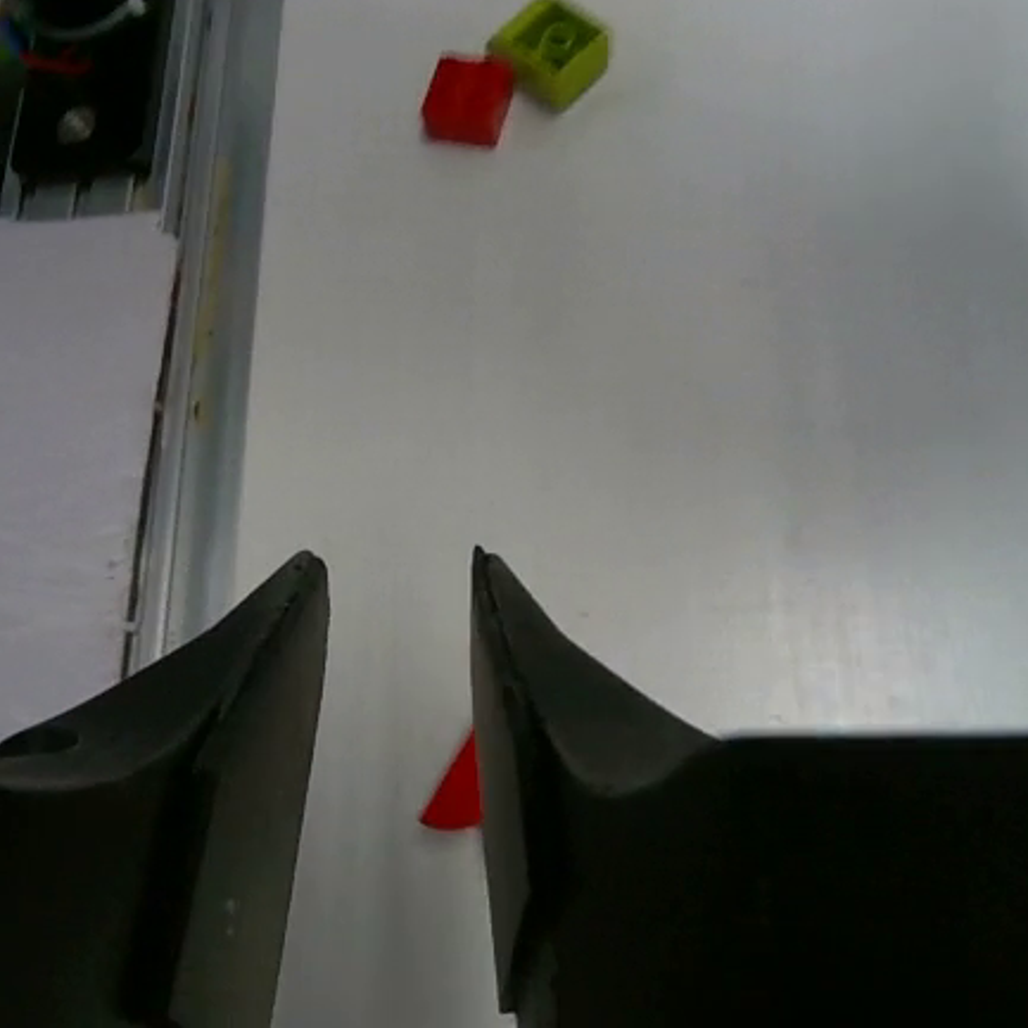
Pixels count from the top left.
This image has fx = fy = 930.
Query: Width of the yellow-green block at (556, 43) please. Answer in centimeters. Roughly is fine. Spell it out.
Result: Four centimetres
